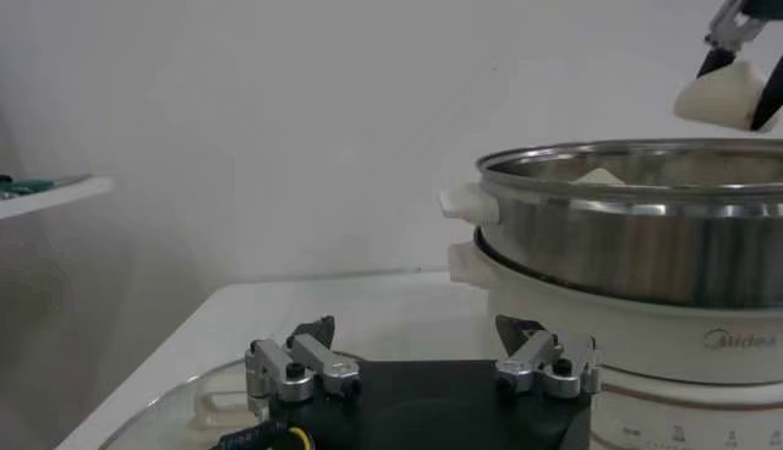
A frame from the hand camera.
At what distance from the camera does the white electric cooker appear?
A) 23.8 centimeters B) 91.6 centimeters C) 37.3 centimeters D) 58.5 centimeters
A) 23.8 centimeters
